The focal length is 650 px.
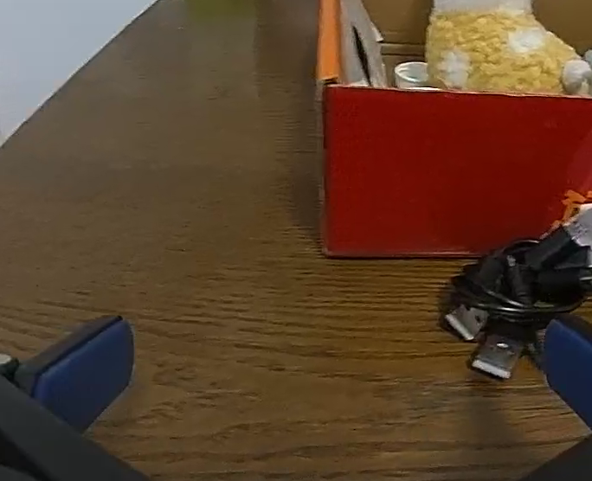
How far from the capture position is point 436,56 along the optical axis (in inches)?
13.09

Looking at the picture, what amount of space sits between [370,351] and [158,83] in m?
0.26

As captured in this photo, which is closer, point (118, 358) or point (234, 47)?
point (118, 358)

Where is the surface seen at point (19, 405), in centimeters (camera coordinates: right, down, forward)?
(-3.9, 2.4, 8.4)

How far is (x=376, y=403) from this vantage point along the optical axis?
19.4 cm

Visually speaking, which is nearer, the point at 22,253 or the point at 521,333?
the point at 521,333

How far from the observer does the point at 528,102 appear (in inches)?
7.81

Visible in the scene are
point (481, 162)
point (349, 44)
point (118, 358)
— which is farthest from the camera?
point (349, 44)

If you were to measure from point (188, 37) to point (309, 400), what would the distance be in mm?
349

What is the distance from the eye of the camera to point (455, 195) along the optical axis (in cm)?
22.4

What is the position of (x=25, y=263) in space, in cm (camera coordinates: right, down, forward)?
(-11.2, 1.2, 25.2)

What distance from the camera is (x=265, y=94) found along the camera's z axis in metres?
0.38

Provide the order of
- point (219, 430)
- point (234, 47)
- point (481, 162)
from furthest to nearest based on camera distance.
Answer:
1. point (234, 47)
2. point (481, 162)
3. point (219, 430)

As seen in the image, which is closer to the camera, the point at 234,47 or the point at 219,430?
the point at 219,430

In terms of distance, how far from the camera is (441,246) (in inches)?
9.46

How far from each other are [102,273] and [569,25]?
34.6 cm

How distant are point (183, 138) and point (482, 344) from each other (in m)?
0.20

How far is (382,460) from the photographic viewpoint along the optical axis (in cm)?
17.6

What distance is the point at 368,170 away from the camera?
221 mm

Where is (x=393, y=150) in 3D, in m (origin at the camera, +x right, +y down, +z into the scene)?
(0.033, -0.030, 0.215)

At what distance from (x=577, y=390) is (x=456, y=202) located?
11.6cm

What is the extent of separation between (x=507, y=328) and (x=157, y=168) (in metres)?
0.18

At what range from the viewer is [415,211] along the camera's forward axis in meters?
0.23
